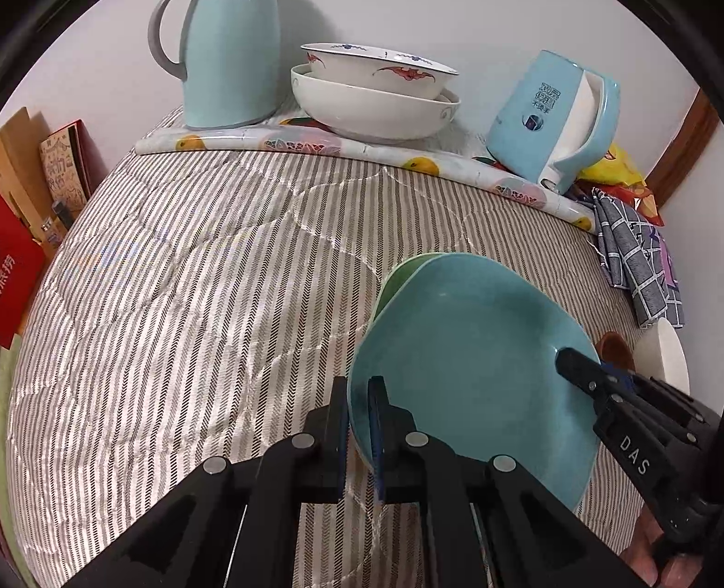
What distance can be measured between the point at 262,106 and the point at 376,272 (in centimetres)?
26.2

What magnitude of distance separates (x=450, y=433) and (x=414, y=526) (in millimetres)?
60

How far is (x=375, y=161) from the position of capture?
263 mm

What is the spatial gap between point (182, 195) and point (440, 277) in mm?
226

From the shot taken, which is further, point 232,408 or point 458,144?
point 458,144

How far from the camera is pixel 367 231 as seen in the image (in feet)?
0.715

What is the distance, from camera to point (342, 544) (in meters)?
0.106

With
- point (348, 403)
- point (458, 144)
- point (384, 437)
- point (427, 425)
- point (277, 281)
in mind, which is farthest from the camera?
point (458, 144)

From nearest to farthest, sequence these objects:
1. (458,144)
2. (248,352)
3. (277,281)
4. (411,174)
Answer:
(248,352)
(277,281)
(411,174)
(458,144)

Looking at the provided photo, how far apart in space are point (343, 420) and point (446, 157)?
275mm

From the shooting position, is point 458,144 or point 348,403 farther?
point 458,144

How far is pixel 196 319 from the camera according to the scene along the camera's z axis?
0.158 m

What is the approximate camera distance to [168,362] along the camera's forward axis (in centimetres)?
13.9

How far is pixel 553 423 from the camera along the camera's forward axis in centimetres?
12.9

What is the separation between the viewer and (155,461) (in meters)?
0.108

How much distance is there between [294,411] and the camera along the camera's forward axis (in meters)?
0.141

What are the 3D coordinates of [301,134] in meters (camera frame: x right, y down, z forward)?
(-0.059, -0.158, 0.246)

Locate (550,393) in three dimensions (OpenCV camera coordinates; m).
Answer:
(0.116, 0.059, 0.138)

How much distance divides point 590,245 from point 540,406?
0.972 feet

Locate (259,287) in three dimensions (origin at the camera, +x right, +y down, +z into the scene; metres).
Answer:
(-0.067, -0.005, 0.178)

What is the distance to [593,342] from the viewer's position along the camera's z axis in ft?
0.685

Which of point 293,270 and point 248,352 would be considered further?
point 293,270
